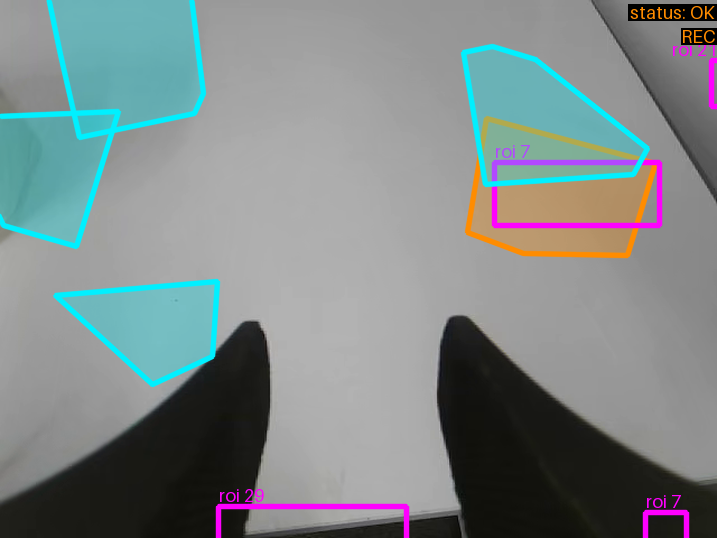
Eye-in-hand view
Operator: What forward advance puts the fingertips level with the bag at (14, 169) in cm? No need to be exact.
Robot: 31 centimeters
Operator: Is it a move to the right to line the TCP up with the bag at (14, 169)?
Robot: no
